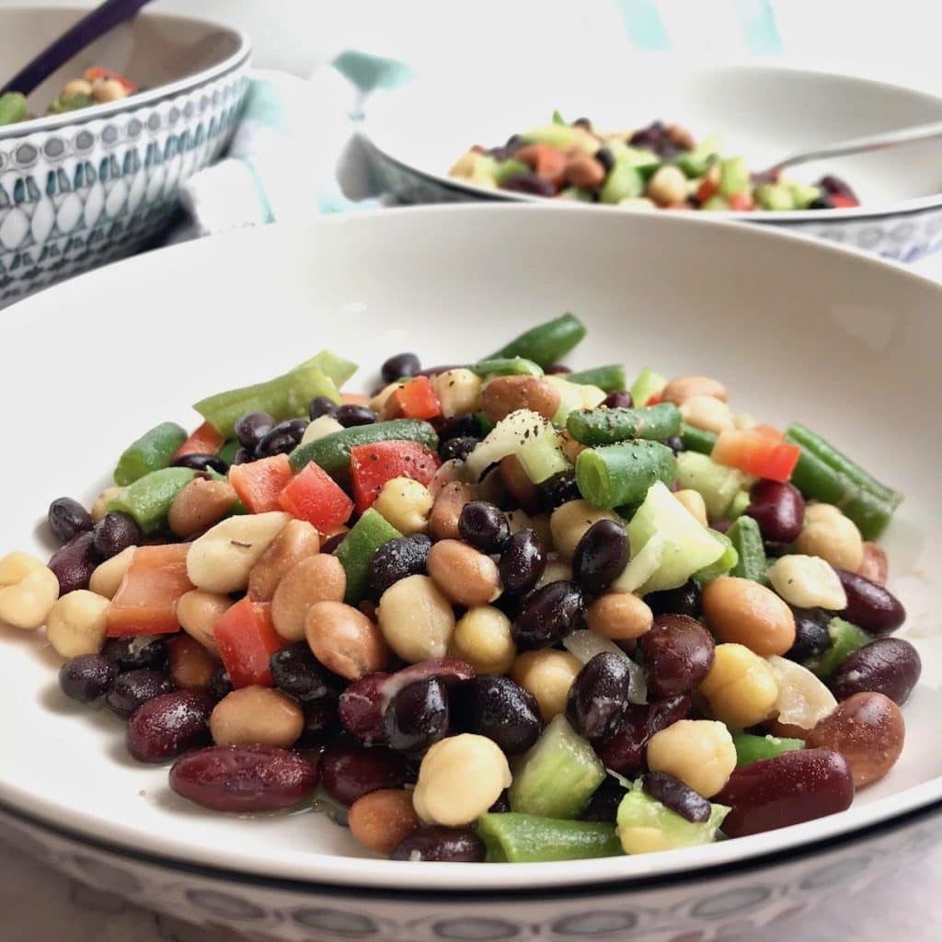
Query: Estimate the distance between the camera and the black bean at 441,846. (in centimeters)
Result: 19
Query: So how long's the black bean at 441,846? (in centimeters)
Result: 1
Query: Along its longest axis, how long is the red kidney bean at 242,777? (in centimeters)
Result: 2
